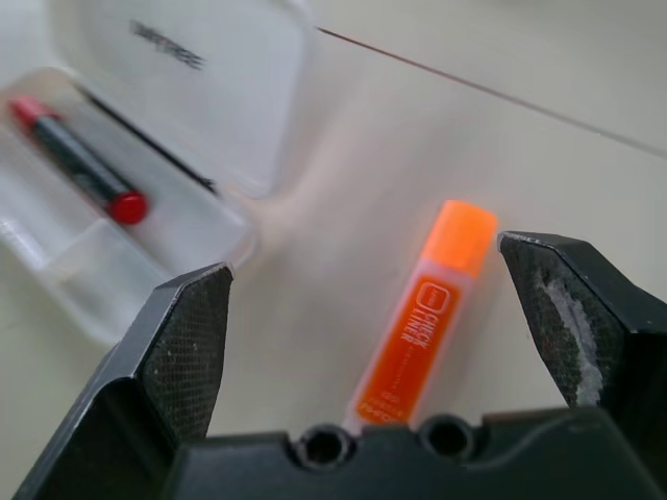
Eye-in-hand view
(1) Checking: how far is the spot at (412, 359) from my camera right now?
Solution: 159 millimeters.
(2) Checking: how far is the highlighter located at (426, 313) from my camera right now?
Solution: 167 millimeters.
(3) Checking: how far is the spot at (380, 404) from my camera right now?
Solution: 154 millimeters.
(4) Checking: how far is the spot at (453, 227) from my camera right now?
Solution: 188 millimeters.
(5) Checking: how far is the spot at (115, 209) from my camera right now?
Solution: 193 millimeters.
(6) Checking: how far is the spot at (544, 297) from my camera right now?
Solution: 82 millimeters.
